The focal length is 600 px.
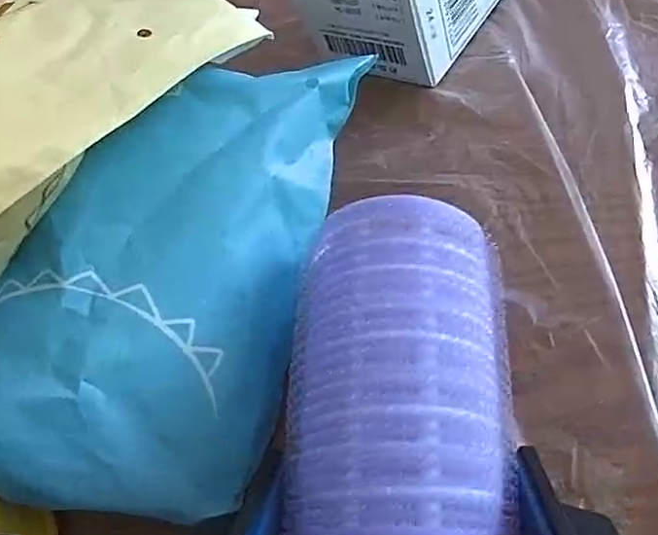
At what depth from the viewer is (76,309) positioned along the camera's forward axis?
0.376 feet

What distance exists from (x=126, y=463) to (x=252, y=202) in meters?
0.060

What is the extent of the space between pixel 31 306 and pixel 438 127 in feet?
0.394

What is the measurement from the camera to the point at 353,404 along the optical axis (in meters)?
0.096

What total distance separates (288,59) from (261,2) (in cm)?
4.9

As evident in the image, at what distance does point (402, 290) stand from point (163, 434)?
0.188ft

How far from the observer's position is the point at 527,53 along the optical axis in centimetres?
17.9

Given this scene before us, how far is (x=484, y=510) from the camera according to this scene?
87 mm

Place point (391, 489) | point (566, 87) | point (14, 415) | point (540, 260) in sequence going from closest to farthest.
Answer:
point (391, 489)
point (14, 415)
point (540, 260)
point (566, 87)

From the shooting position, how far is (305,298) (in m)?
0.120

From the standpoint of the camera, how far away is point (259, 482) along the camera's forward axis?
100mm

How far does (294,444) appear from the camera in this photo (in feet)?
0.332

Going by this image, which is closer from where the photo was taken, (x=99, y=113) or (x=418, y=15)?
(x=99, y=113)

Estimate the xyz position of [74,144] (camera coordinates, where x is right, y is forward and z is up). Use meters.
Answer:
(-0.043, 0.094, 0.021)

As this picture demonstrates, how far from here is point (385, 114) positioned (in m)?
0.181

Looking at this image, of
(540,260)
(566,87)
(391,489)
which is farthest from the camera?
(566,87)

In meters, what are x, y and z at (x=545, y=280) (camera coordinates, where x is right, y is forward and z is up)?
(0.052, 0.137, -0.003)

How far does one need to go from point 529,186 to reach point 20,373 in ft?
0.429

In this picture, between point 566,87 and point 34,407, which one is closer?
point 34,407

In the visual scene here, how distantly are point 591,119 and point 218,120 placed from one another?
0.340 ft

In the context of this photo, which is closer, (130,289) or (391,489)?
(391,489)

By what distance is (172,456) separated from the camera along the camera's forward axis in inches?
4.65

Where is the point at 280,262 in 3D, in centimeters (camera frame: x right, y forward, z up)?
(-1.0, 12.7, 0.1)
